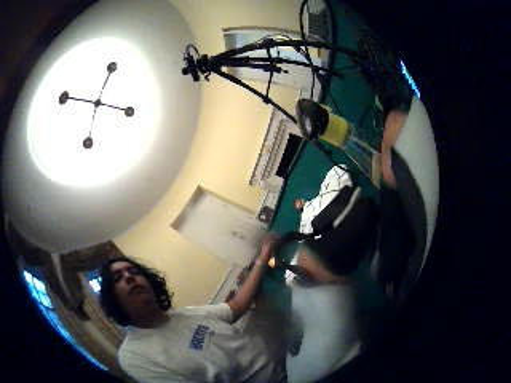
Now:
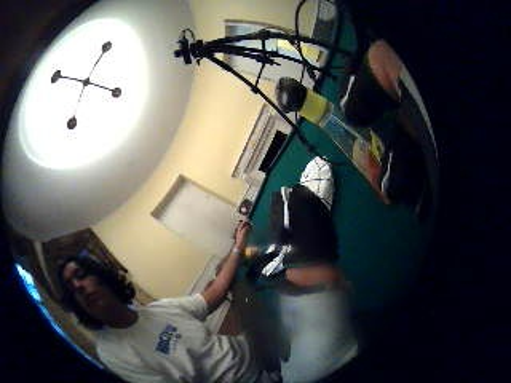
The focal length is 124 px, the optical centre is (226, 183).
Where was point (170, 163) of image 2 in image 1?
[187, 175]
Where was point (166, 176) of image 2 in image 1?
[184, 188]
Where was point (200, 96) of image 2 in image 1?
[210, 108]
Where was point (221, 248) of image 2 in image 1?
[242, 257]
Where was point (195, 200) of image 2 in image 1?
[214, 210]
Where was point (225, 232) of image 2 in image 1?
[246, 240]
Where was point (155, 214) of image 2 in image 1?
[175, 226]
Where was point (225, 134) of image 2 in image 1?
[239, 143]
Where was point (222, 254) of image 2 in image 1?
[244, 263]
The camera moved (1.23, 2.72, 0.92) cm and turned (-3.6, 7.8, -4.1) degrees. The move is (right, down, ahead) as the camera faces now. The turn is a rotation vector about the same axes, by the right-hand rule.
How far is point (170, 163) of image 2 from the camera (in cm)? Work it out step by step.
Same point in image 1: (187, 175)
Lens distortion: small
With the camera's turn undone = (187, 175) rotated by (3.6, -7.8, 4.1) degrees = (168, 163)
Disparity in x = 168 - 170 = -2 px, too small to triangulate
Estimated depth ≈ 374.8 cm
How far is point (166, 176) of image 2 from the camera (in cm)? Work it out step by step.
Same point in image 1: (184, 188)
Lens distortion: small
With the camera's turn undone = (184, 188) rotated by (3.6, -7.8, 4.1) degrees = (164, 176)
Disparity in x = 164 - 166 = -2 px, too small to triangulate
Estimated depth ≈ 365.9 cm
